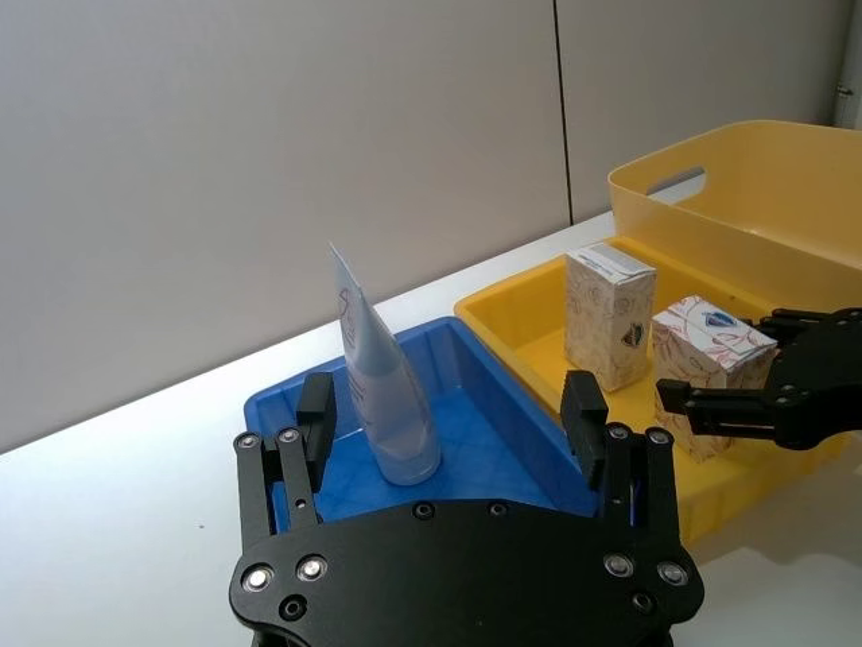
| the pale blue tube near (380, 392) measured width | 4 cm |
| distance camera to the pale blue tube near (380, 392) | 32 cm |
